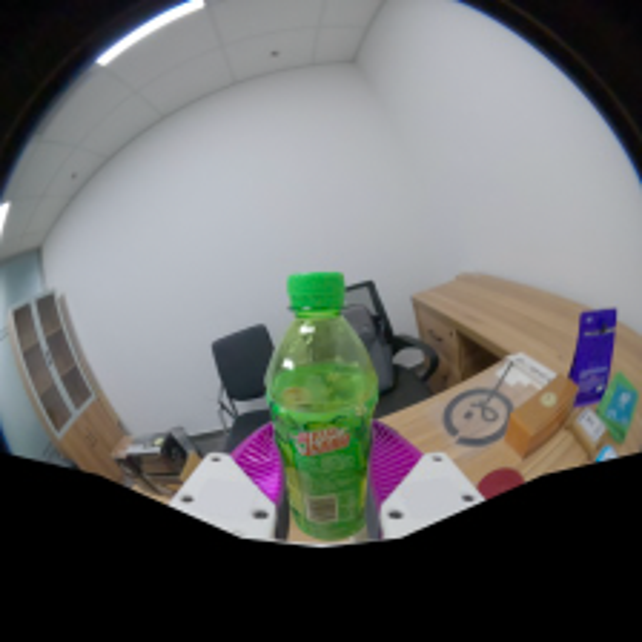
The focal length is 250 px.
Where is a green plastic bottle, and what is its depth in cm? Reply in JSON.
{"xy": [325, 411], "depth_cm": 9.1}
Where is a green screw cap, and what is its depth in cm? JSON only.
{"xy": [316, 290], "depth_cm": 9.9}
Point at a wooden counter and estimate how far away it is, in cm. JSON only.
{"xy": [505, 310], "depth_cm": 70.8}
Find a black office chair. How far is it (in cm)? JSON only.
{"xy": [245, 362], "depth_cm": 134.4}
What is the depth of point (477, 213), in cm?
100.8
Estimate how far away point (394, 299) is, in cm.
161.2
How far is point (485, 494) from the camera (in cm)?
23.6
